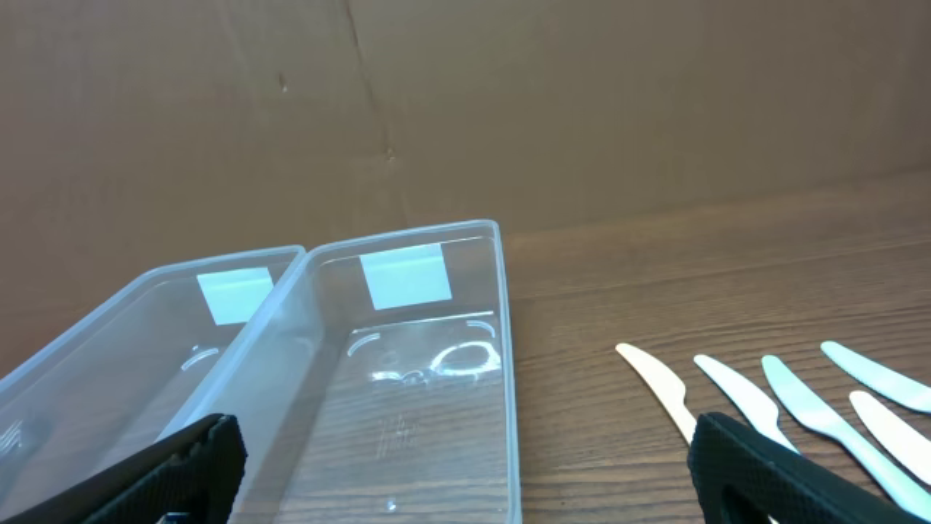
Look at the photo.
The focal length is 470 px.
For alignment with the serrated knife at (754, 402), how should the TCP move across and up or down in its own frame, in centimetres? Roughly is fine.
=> Right: 20 centimetres; down: 15 centimetres.
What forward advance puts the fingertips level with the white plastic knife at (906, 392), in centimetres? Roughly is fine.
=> 17 centimetres.
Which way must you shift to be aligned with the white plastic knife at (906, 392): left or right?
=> Right.
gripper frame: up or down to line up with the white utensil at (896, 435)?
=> Down.
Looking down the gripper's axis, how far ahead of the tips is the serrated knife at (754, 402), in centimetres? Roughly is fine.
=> 18 centimetres.
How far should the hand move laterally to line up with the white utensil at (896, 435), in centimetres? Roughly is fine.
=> Right: 26 centimetres.
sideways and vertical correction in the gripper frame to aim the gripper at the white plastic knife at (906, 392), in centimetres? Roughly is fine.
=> Right: 29 centimetres; down: 14 centimetres.
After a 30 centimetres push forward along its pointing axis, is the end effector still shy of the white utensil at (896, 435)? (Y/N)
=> N.
